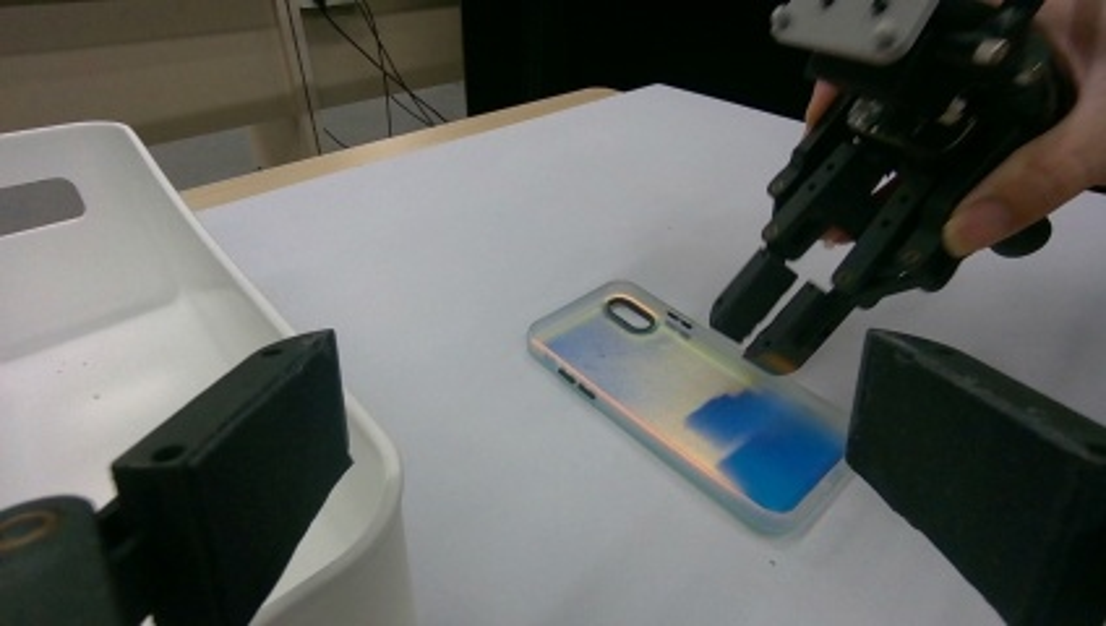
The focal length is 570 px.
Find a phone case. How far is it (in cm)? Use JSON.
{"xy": [726, 421], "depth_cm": 24.2}
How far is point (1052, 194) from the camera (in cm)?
16.7
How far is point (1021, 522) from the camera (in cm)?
6.5
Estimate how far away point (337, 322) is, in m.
0.29
